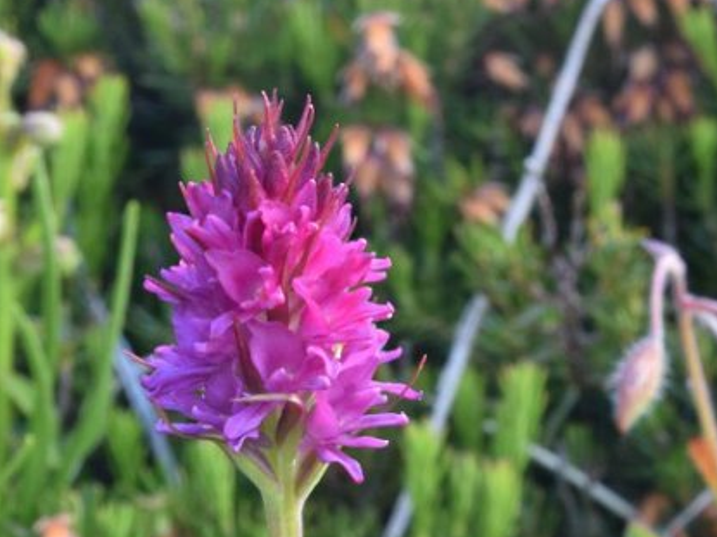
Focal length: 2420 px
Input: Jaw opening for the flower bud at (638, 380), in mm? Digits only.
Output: 5
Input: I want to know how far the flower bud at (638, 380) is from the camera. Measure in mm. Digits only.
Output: 246
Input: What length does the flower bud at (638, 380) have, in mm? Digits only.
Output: 10
